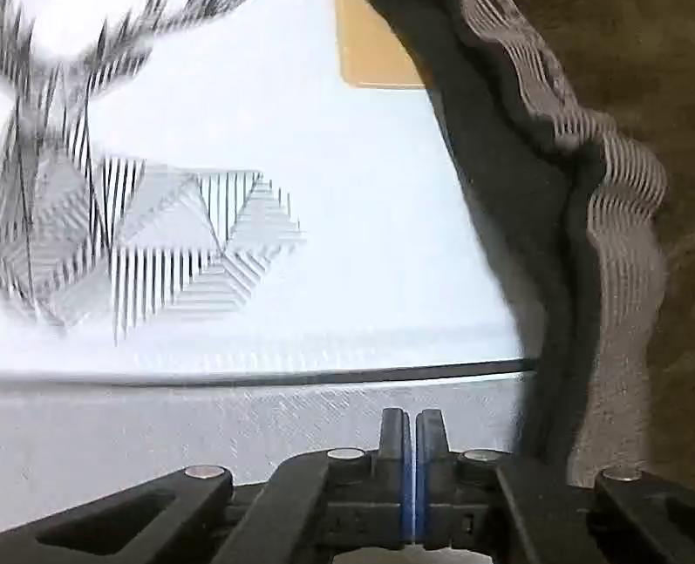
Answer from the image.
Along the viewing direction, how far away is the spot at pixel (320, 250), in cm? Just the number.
24.5
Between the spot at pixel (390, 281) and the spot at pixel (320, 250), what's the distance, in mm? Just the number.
29
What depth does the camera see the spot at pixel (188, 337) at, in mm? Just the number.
224
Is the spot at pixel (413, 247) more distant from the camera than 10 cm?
yep
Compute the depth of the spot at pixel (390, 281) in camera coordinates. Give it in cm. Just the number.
24.4
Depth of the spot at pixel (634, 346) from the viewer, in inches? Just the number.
8.3
